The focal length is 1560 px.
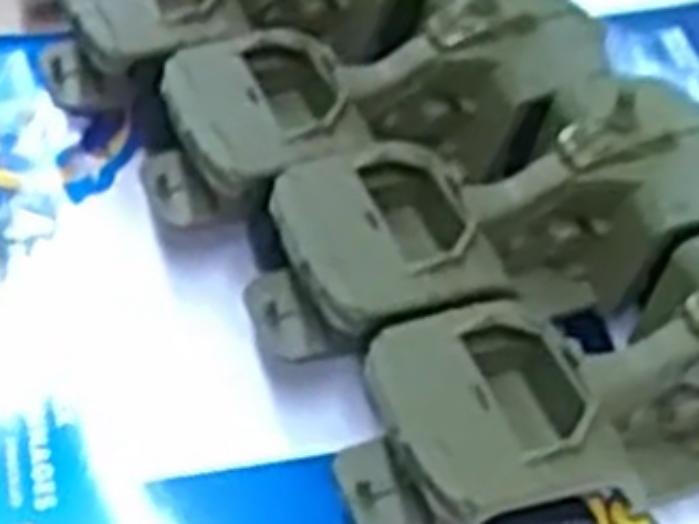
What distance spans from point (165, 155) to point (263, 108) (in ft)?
0.145

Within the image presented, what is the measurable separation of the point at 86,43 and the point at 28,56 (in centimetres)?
10.7

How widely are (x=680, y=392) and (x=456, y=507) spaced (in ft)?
0.311

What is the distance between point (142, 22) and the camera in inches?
24.87

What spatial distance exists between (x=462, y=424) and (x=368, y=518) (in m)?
0.048

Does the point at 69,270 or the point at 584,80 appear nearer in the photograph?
the point at 584,80

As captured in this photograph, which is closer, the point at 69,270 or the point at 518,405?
the point at 518,405

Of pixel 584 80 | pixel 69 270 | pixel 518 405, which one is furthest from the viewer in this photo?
pixel 69 270

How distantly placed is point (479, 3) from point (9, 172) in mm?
218

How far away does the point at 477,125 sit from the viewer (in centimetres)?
62.8

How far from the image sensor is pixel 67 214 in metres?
0.675

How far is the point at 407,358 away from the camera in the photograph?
1.709 ft

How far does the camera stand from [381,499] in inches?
20.22

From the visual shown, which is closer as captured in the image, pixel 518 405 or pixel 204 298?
pixel 518 405

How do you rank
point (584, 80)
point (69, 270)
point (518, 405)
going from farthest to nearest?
point (69, 270)
point (584, 80)
point (518, 405)

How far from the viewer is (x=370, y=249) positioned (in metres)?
0.555

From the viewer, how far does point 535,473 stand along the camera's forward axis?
483mm

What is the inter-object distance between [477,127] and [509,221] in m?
0.061

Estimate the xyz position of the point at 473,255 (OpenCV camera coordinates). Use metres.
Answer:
(0.043, -0.002, 0.550)

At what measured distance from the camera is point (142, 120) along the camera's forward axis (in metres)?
0.644

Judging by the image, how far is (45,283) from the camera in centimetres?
68.2

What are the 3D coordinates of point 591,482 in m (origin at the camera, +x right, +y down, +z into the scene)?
(0.075, 0.069, 0.493)

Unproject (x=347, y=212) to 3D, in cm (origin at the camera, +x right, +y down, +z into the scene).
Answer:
(-0.1, -1.7, 56.1)
